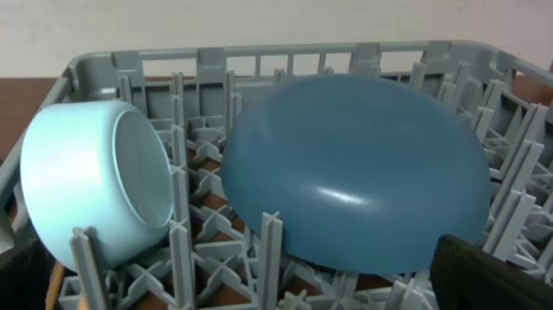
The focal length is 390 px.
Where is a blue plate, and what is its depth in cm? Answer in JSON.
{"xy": [352, 156], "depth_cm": 24.1}
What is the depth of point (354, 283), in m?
0.247
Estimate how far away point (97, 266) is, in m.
0.219
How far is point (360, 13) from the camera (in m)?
0.579
